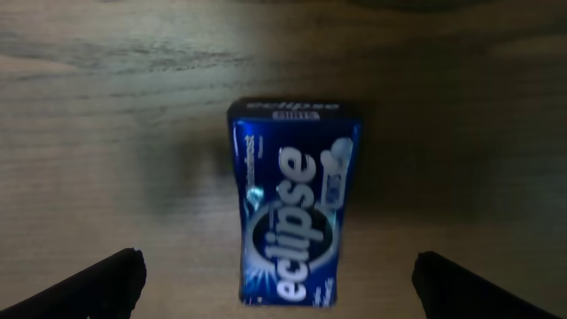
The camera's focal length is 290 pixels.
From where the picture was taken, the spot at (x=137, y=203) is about 11.3 cm away.
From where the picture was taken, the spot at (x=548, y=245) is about 12.8 cm away.
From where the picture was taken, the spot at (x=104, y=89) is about 9.5 cm away.
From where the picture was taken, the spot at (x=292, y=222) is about 9.4 cm away.
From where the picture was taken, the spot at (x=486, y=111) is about 10.3 cm away.
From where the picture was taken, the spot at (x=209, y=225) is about 11.8 cm away.
